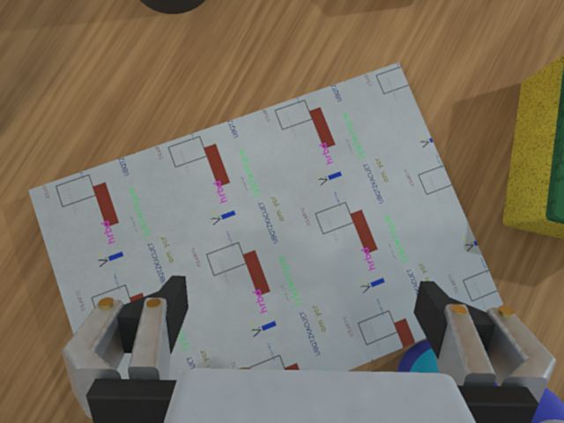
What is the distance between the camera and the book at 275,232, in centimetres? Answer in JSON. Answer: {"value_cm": 19.7}
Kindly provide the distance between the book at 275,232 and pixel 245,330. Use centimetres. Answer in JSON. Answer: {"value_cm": 5.3}
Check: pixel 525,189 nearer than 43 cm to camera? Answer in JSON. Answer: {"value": true}
